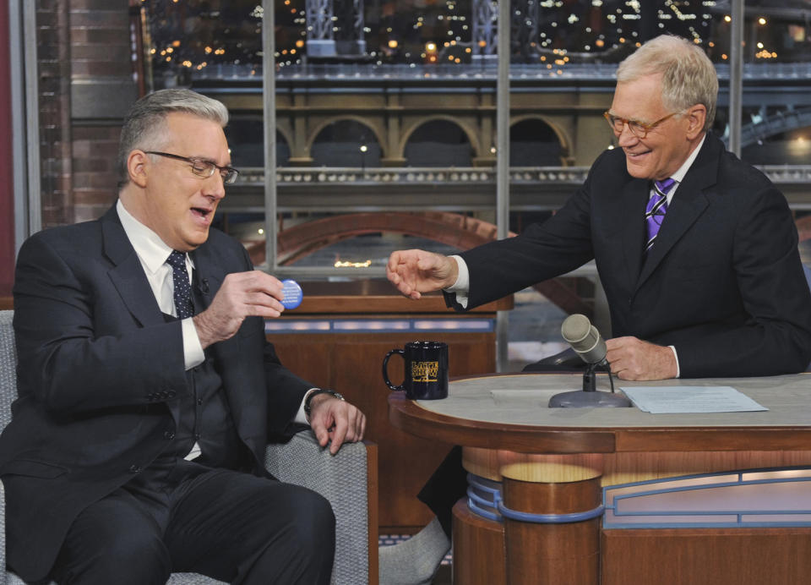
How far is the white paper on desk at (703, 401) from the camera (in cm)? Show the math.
Edges: (621, 388), (767, 409)
Actual size across the view ≈ 24.4 cm
Size in the image = √((767 − 621)² + (409 − 388)²) = 148 px
Focal length ≈ 2190 px
Distance = focal length × actual size ÷ size in the image = 2190 × 24.4 ÷ 148 = 361.1 cm
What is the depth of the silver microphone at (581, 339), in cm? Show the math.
Edges: (566, 317), (603, 361)
Actual size across the view ≈ 9.4 cm
Size in the image = √((603 − 566)² + (361 − 317)²) = 57 px
Distance = focal length × actual size ÷ size in the image = 2190 × 9.4 ÷ 57 = 361.2 cm
